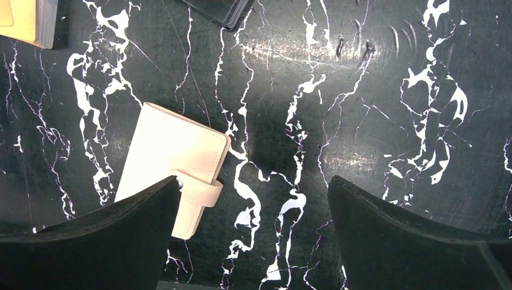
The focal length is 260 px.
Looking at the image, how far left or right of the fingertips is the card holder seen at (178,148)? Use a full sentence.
The left/right displacement of the card holder seen at (178,148) relative to the tool tip is 61 mm to the left.

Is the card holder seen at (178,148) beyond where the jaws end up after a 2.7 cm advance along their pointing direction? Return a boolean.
True

